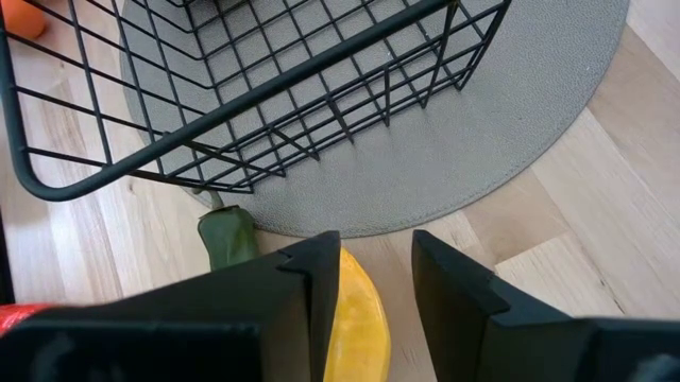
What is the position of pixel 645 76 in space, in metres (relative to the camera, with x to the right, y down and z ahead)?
(0.182, -0.069, 0.203)

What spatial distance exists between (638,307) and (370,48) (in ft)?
0.73

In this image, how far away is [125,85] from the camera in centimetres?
20.4

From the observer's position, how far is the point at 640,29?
20.9cm

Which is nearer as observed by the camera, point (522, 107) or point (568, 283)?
point (568, 283)

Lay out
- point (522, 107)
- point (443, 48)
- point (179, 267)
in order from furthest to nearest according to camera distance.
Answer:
point (179, 267)
point (522, 107)
point (443, 48)

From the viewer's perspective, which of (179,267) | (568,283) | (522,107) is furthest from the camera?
(179,267)

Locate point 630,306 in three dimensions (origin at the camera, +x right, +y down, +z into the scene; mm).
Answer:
(155, 61, 182)

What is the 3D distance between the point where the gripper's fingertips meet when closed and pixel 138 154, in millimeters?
83

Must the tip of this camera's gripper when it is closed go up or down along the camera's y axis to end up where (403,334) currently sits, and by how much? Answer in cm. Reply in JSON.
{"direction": "down", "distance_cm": 6.6}

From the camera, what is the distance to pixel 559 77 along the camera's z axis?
0.21 metres

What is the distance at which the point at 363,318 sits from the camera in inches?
6.55

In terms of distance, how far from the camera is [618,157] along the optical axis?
0.20 meters

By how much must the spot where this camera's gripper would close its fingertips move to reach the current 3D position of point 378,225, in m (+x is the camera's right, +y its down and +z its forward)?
(0.015, 0.003, 0.111)

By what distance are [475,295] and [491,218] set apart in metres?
0.15

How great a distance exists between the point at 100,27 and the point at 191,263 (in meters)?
0.24

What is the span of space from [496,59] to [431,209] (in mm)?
109

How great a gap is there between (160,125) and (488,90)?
0.804ft

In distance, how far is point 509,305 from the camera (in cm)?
6.3

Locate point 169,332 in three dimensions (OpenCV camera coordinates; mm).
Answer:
(-17, 14, 35)

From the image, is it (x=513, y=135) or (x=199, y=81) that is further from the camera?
(x=199, y=81)

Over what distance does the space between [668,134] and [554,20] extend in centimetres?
9.6

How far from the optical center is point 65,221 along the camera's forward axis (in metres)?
0.28

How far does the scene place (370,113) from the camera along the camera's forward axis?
0.24 metres

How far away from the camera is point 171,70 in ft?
0.92

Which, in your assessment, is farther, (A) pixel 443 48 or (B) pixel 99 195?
(B) pixel 99 195

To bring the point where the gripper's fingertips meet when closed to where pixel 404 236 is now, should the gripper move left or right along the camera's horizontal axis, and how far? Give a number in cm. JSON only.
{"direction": "right", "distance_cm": 3.0}
